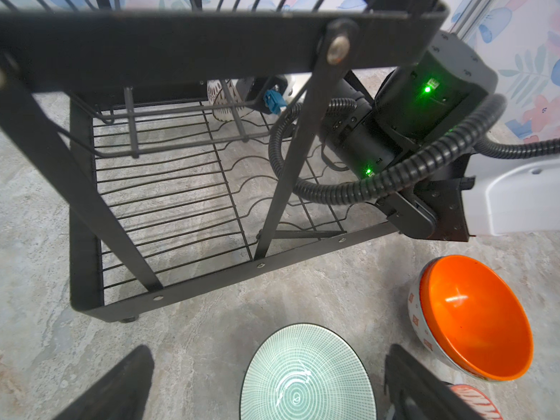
(1) Looking at this image, which object is farther from the gripper's fingertips: the dish rack at (187, 219) or the orange bowl at (475, 317)?
Solution: The orange bowl.
(2) If the orange bowl at (475, 317) were slid to the mint green bowl at (306, 386), which way would it move in the image, down or up?
Solution: Down.
(3) The orange bowl at (475, 317) stays where it is. Does the mint green bowl at (306, 386) need to be moved left or right to reach it?
Solution: Right.
